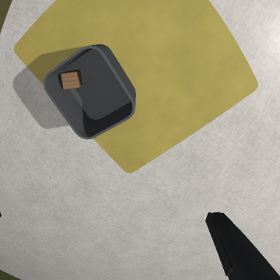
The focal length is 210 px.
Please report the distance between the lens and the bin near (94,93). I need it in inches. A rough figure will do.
Roughly 11 in from the viewpoint.
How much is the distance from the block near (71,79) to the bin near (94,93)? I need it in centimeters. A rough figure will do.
Somewhere around 4 cm.
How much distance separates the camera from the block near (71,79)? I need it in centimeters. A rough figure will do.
Estimated at 25 cm.
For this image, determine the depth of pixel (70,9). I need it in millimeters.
Maybe 231 mm.
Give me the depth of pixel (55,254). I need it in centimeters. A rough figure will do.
Looks like 48 cm.
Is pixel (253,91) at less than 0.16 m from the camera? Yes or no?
No
